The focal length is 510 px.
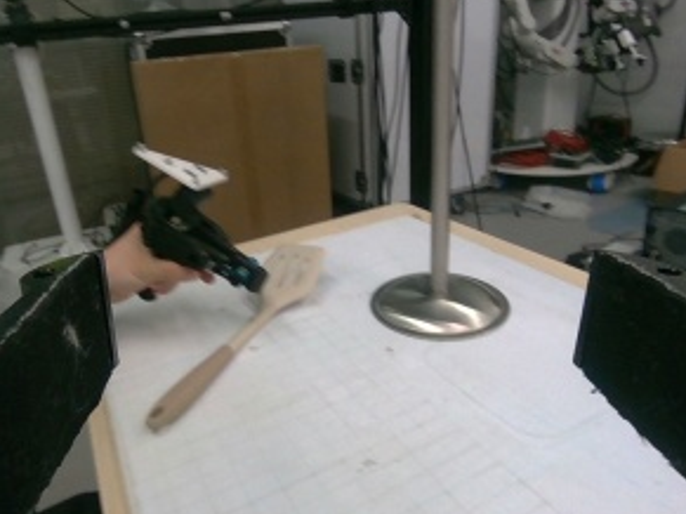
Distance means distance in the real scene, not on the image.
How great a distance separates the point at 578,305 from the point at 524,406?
0.612 feet

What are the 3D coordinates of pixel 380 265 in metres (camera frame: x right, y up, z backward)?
(0.047, -0.011, -0.686)

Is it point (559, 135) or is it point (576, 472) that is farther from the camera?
point (559, 135)

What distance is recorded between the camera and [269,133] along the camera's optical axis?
2.10 metres

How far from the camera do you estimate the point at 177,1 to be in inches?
110.52

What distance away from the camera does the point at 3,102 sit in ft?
7.54

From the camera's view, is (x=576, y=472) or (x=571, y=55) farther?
(x=571, y=55)

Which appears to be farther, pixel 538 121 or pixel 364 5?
pixel 538 121

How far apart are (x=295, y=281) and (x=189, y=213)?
17.4 cm

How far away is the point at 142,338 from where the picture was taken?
21.43 inches

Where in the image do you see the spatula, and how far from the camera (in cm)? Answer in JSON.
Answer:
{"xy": [262, 312], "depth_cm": 57.6}

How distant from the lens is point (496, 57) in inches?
108.27

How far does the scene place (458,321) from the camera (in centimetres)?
53.5

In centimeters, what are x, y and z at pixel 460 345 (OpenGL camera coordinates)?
(11.1, -8.5, -50.7)

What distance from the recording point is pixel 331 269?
679mm

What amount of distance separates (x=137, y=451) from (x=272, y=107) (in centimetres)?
184.4

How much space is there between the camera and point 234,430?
1.346 ft

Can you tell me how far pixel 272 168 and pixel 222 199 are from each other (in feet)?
0.81
